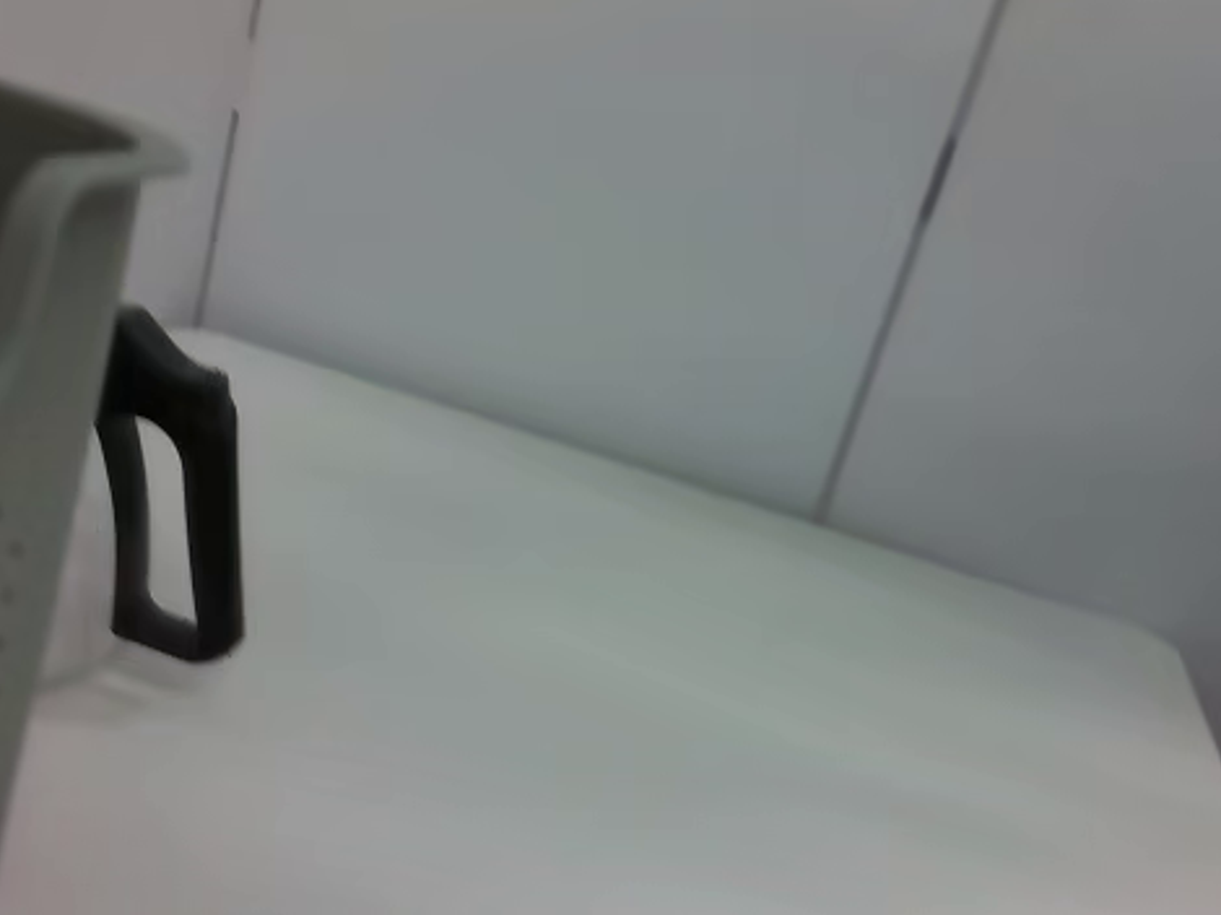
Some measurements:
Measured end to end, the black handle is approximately 10 cm.
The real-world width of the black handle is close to 4 cm.
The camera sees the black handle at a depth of 46 cm.
